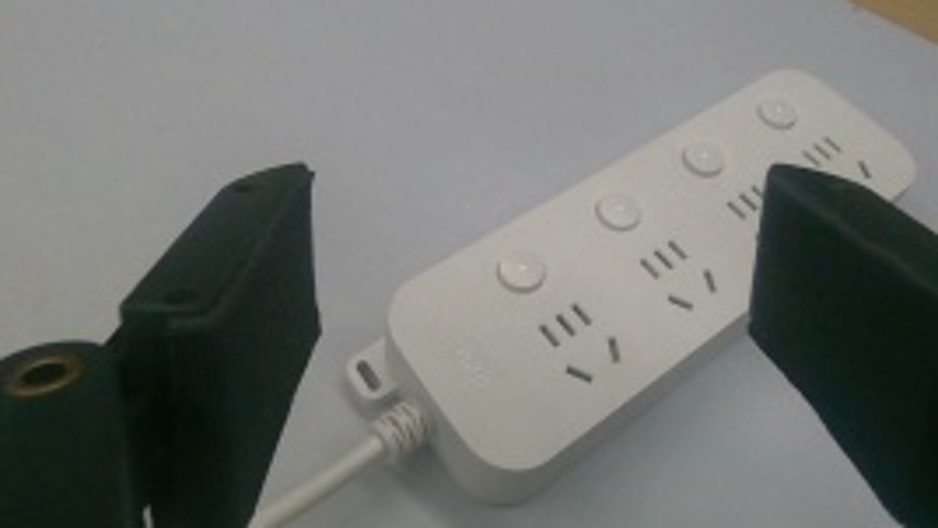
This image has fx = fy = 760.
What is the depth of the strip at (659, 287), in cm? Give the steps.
True span ≈ 6.3 cm
Edge pixels: (577, 186), (705, 343)
Apparent span = sqrt((705 - 577)^2 + (343 - 186)^2) = 203 px
Distance = focal length * true span / apparent span = 760 * 6.3 / 203 = 23.6 cm
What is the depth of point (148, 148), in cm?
29.1
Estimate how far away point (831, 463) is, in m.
0.24
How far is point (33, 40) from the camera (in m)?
0.32
